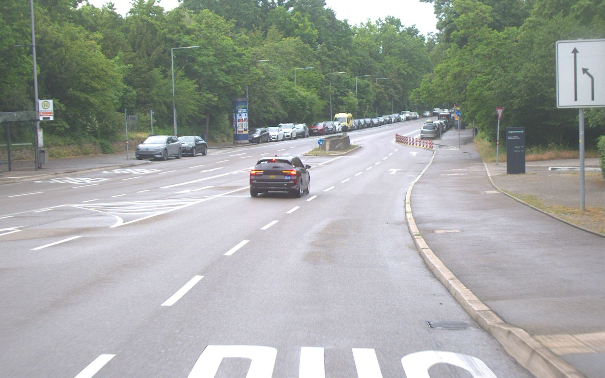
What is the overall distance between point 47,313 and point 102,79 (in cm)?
6235

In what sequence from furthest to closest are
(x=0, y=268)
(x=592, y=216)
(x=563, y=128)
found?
(x=563, y=128) → (x=592, y=216) → (x=0, y=268)

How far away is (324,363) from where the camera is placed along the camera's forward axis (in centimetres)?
859

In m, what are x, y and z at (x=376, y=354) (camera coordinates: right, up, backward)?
(0.65, -1.43, -9.16)

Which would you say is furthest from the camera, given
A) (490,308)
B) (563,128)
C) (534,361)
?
(563,128)

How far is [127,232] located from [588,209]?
12328 millimetres

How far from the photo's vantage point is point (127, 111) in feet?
256

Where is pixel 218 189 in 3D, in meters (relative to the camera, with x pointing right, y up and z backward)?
(-3.18, -0.17, -41.90)

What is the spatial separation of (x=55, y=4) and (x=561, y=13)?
32092mm

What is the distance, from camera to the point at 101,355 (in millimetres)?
8667

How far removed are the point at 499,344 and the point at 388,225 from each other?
16.7 metres

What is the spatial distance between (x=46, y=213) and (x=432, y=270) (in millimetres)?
15116

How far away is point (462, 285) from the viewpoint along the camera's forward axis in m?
13.5

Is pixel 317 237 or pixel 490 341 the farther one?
pixel 317 237

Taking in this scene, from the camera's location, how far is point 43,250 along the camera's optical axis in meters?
18.1

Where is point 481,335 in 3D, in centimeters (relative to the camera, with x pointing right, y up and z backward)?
(171, -142, -1021)

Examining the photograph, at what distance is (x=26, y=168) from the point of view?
176 ft

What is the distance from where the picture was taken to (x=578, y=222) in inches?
920

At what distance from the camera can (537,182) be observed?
43.4 meters

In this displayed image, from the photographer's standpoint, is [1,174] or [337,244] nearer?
[337,244]

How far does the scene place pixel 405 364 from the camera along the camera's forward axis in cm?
877

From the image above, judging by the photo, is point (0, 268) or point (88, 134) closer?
point (0, 268)

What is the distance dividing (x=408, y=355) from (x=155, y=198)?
89.2 feet
